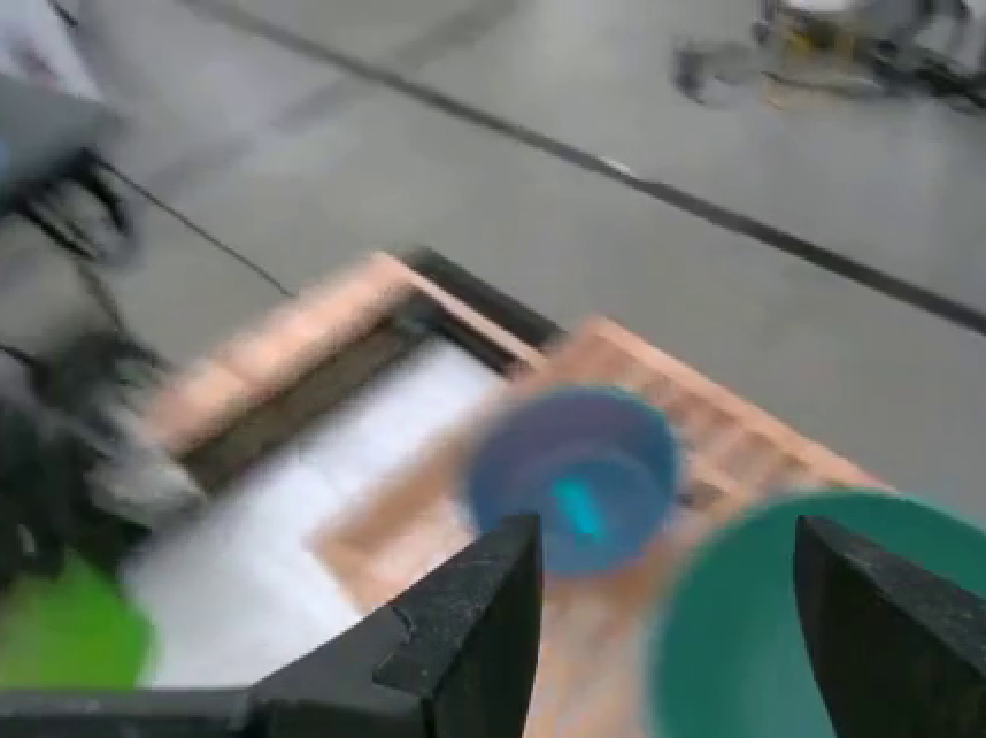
[request] I need to know whether the teal bowl at (757,665) is less than 99 mm from the hand's fingertips. Write 1 for yes and 0 for no.
[reply] 0
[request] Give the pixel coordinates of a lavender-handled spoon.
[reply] not in this picture
